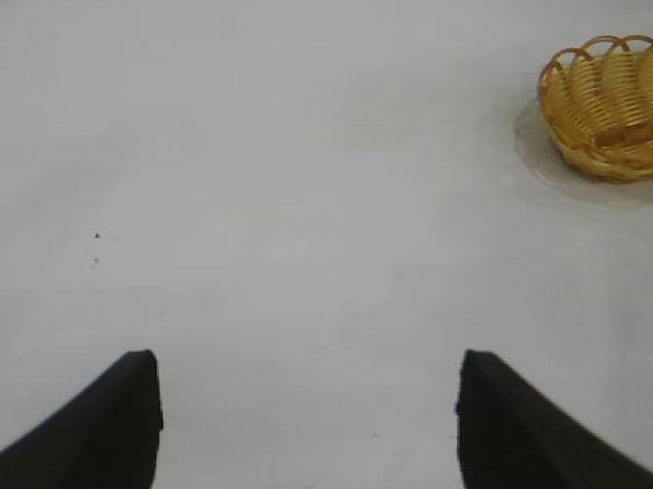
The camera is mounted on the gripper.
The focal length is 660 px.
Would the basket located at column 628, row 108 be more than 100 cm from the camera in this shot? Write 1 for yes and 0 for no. 0
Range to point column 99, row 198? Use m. Point column 99, row 198 sits about 0.442 m away.
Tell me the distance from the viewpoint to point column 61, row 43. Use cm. Looks like 53.3 cm.
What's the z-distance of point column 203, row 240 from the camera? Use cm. Close to 42.4 cm.
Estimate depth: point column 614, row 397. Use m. Around 0.373 m.
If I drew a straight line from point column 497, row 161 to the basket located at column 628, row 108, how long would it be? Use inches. Best guess: 4.1 in.
